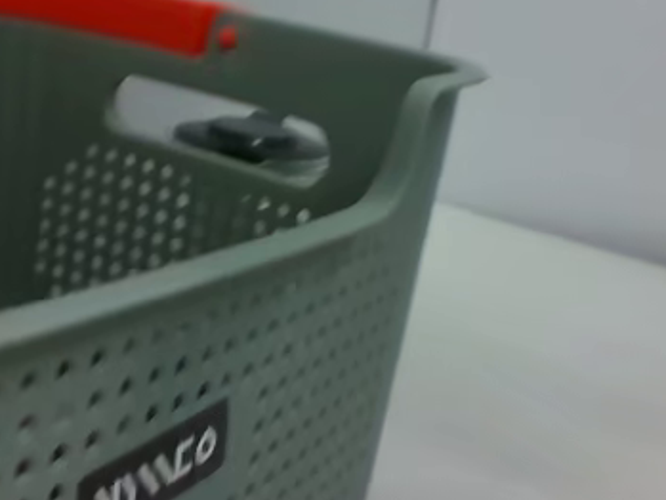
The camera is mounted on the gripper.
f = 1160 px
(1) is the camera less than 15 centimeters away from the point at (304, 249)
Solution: no
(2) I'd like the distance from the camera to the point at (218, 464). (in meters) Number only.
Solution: 0.307
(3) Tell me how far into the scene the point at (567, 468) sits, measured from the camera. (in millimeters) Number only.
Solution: 551
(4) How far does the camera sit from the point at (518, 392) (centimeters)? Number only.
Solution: 62.2
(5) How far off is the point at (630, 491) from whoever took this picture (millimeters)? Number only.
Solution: 542
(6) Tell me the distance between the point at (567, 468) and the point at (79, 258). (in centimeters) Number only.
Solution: 24.2
